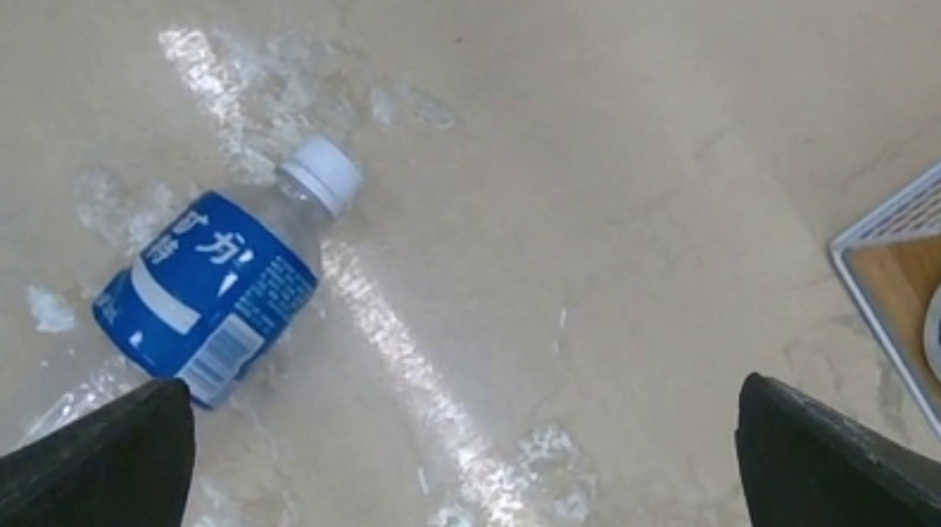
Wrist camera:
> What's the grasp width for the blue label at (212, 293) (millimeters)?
That'd be about 69 millimeters.
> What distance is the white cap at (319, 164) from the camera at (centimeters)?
Maybe 38.0 centimeters.
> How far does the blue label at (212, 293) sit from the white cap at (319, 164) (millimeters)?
Around 69 millimeters, point to point.
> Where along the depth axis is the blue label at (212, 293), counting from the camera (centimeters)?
Its depth is about 35.1 centimeters.
